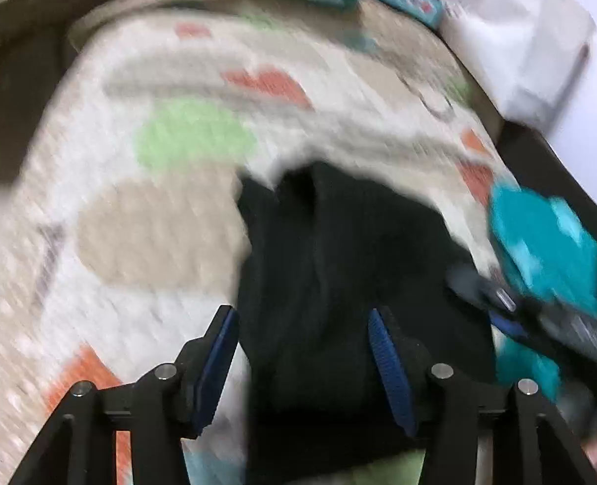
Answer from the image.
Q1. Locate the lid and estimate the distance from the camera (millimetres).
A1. not in the image

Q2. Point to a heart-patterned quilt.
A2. x=157, y=221

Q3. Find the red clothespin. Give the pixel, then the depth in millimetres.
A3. not in this picture

